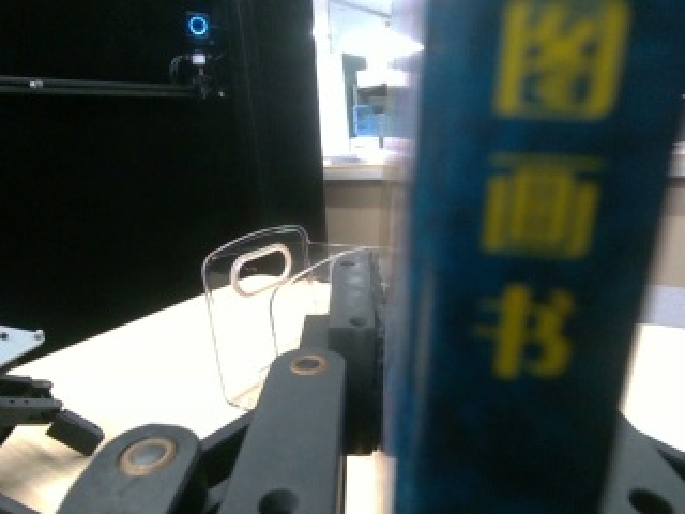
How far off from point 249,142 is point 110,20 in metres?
0.561

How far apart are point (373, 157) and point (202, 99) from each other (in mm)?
805

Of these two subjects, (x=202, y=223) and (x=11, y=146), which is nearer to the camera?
(x=11, y=146)

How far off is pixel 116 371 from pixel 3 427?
6.29 inches

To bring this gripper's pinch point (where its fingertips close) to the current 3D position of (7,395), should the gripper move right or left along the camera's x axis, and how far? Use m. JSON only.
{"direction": "left", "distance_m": 0.279}

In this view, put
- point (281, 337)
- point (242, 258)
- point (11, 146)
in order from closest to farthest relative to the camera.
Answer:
point (281, 337), point (242, 258), point (11, 146)

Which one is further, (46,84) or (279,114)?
(279,114)

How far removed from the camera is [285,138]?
68.77 inches

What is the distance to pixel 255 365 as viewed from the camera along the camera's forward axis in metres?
0.444

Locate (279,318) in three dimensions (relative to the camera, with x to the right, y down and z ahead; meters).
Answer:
(-0.051, 0.050, 0.383)

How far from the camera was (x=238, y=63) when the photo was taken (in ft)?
5.456

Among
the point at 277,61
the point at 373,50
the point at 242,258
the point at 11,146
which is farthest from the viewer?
the point at 373,50

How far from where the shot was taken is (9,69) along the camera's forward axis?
1210 millimetres

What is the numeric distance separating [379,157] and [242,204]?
671 millimetres

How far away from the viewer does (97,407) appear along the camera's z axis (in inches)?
18.25

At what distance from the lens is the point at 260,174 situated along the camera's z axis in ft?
5.783

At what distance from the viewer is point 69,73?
1.325m

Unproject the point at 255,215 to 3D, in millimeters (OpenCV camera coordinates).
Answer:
(-332, -161, 1806)

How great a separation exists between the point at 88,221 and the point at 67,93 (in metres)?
0.361

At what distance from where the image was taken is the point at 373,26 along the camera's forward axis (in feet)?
12.254

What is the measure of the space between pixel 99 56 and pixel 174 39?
27.1cm

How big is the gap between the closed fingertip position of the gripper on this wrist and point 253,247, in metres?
0.358

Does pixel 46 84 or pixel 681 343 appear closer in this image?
pixel 681 343

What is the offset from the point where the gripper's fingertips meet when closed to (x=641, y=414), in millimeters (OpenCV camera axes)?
(232, 122, 258)

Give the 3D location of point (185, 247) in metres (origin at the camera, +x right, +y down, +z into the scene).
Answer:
(-0.559, -0.034, 1.672)

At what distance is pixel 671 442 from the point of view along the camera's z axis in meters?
0.337

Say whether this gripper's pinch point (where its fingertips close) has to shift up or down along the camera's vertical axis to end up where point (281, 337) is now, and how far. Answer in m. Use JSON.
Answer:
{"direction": "down", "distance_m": 0.060}
